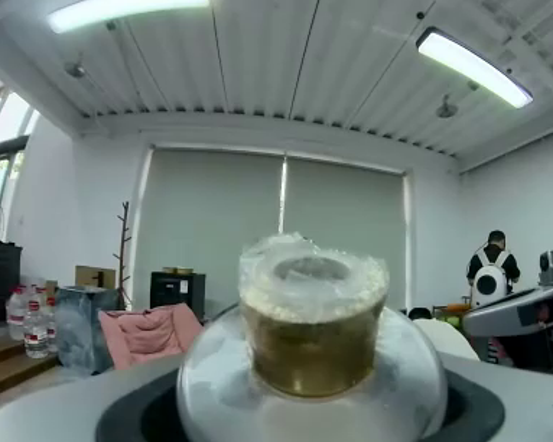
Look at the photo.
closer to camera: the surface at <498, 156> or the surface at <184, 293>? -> The surface at <184, 293>.
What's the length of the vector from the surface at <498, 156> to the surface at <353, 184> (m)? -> 2.29 m.
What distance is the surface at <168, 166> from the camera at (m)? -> 2.77 m.
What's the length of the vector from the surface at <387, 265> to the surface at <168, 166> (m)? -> 3.19 m.
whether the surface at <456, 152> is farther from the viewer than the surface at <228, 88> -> Yes.
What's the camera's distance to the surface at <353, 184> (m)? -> 2.85 m.
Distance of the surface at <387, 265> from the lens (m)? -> 2.65 m.
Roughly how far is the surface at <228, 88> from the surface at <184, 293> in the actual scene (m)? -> 2.09 m.
